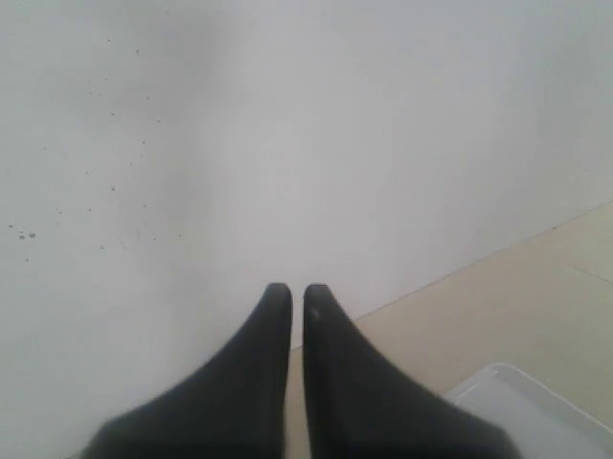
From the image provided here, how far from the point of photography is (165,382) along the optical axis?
66.0cm

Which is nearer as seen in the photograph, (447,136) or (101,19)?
(101,19)

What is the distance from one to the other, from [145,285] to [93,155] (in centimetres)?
17.6

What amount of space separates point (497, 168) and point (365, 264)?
279 mm

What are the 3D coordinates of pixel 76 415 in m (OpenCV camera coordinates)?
(-0.295, 0.268, 0.615)

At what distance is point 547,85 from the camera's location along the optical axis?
0.76 m

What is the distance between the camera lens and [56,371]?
578mm

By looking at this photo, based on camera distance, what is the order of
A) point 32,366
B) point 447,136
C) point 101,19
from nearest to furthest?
1. point 101,19
2. point 32,366
3. point 447,136

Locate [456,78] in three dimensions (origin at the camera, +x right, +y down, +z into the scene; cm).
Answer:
(21.5, -18.4, 67.2)

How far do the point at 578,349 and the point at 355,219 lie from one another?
385 mm

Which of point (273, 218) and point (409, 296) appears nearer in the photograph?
point (273, 218)

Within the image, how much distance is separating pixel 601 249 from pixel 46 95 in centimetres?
98.0

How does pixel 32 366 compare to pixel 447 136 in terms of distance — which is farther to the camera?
pixel 447 136

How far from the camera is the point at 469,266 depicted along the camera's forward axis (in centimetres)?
91.2

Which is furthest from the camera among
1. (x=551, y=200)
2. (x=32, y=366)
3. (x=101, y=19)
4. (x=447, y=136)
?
(x=551, y=200)

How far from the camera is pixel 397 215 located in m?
0.74

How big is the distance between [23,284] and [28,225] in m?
0.07

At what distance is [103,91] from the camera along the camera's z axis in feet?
1.56

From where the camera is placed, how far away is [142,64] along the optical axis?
0.48 meters

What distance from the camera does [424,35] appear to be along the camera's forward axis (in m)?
0.61

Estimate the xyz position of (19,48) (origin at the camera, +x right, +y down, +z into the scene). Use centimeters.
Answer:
(-25.2, -14.2, 42.2)

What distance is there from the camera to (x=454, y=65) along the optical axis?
2.162 feet

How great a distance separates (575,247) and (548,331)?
0.932ft
